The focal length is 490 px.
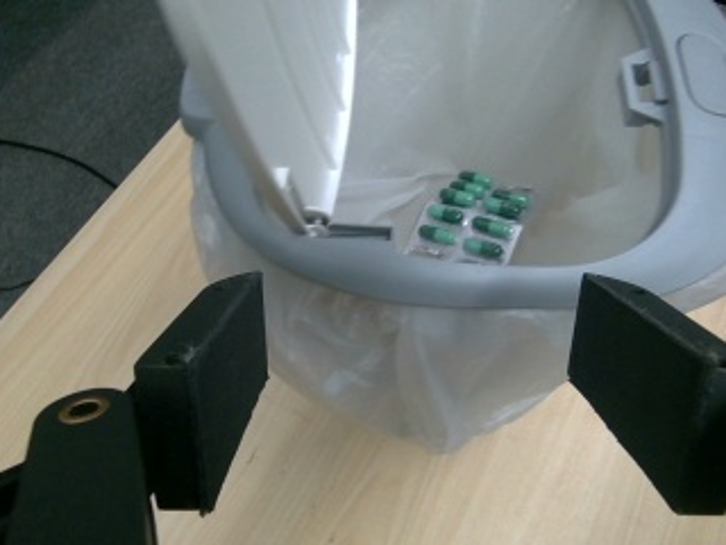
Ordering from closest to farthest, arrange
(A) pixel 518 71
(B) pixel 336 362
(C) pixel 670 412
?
(C) pixel 670 412
(B) pixel 336 362
(A) pixel 518 71

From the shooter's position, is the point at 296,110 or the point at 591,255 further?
the point at 591,255

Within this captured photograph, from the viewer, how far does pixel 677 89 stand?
0.584 ft

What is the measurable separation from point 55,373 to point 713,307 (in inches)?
21.47

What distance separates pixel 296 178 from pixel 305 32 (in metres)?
0.058

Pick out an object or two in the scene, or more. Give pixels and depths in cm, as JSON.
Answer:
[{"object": "green-capsule blister pack", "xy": [470, 216], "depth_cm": 27.1}]

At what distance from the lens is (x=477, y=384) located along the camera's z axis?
19.3 cm

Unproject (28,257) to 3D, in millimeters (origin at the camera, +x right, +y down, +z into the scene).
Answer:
(-814, -36, 1213)

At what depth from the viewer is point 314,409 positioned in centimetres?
38.3

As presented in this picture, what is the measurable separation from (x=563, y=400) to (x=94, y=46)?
167.3 centimetres

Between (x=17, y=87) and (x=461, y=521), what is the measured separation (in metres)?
1.692

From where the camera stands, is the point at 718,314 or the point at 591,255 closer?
the point at 591,255

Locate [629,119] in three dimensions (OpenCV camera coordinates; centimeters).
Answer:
(10.4, -6.0, 18.8)

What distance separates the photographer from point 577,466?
0.356m

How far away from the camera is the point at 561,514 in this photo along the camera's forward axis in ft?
1.130

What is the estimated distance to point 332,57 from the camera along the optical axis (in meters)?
0.211

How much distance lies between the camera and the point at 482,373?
0.186 meters

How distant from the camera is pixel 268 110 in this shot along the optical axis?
131 millimetres
